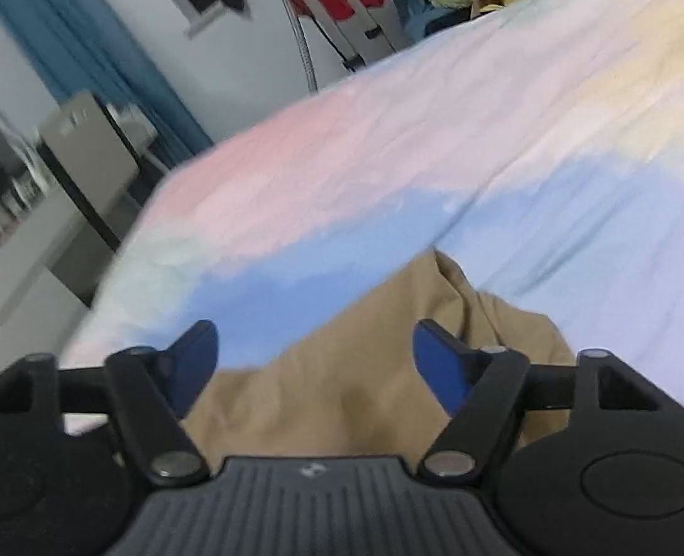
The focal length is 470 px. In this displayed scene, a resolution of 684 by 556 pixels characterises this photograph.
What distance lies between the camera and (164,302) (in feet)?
1.58

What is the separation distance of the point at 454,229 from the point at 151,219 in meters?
0.52

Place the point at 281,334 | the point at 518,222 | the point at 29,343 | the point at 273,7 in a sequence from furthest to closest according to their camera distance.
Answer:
the point at 273,7, the point at 29,343, the point at 281,334, the point at 518,222

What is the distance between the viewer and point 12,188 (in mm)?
1462

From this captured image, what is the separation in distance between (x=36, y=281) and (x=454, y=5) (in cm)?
141.3

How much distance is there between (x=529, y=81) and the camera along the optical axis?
0.38 meters

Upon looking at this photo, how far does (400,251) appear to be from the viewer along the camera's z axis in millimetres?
335

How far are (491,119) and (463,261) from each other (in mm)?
158

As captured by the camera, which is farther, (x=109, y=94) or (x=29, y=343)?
(x=109, y=94)

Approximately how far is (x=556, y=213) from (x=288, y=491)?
0.26m

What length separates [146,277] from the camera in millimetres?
549

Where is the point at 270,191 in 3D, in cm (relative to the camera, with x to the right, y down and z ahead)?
(-8.1, -9.8, 52.1)

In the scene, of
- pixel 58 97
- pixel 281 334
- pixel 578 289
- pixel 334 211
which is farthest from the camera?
pixel 58 97

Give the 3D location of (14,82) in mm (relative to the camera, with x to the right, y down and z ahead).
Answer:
(-1434, -817, 1543)

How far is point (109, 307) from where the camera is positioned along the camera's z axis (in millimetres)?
551

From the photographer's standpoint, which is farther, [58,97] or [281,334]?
[58,97]

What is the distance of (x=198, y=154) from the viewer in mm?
1920

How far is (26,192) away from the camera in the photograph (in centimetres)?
145.4

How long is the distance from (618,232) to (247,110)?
5.898 feet

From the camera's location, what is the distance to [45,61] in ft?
5.26

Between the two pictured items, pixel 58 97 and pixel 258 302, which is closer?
pixel 258 302

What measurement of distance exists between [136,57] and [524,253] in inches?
74.28

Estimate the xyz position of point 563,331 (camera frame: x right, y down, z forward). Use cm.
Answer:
(11.2, 2.9, 21.7)
